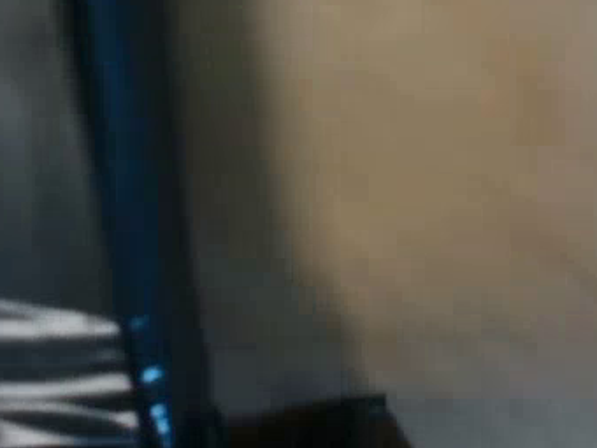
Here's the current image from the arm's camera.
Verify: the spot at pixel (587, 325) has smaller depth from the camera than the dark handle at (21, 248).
no
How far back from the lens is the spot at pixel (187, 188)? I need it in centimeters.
about 10.8 cm
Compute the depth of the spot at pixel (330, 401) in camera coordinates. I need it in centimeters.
about 11.7 cm
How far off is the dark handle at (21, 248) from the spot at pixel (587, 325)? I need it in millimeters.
about 61 mm
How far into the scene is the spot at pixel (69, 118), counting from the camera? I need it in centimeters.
about 8.9 cm
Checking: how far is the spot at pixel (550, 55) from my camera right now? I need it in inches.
about 4.2 in
